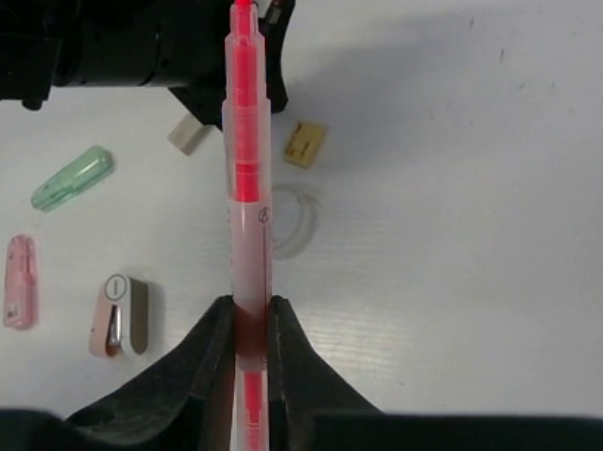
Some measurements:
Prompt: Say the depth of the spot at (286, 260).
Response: 431 mm

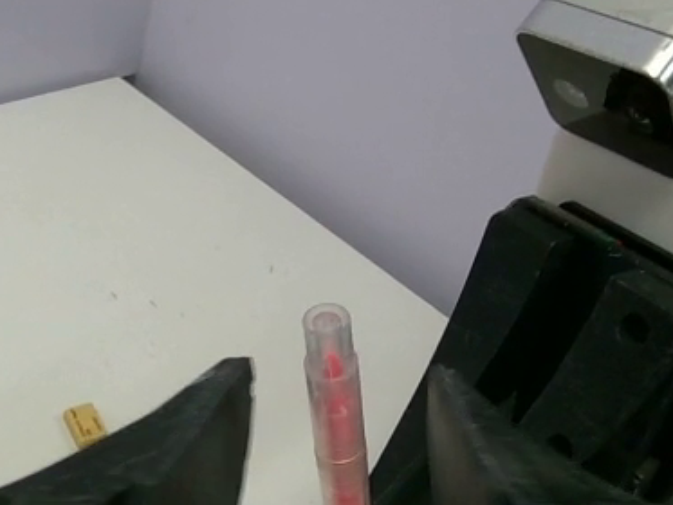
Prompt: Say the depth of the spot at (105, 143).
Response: 846 mm

